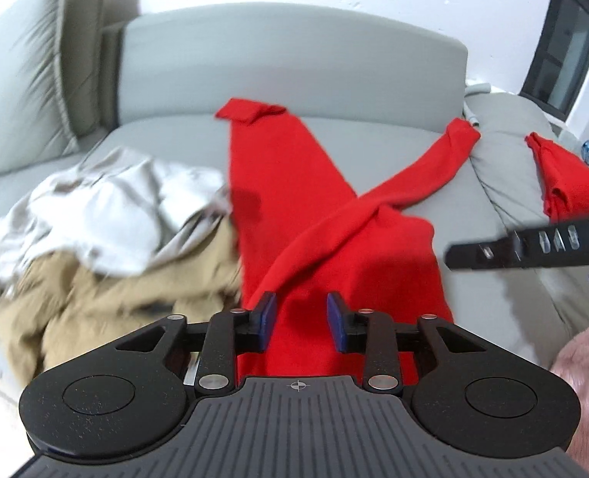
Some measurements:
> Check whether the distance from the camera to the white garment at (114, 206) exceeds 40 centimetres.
no
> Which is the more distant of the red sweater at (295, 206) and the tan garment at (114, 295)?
the red sweater
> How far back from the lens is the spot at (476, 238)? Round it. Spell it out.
thirty-eight centimetres
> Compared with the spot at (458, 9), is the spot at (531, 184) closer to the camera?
yes
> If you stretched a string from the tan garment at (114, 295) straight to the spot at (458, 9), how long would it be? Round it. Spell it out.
ninety-seven centimetres
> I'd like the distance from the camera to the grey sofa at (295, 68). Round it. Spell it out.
fifty-six centimetres
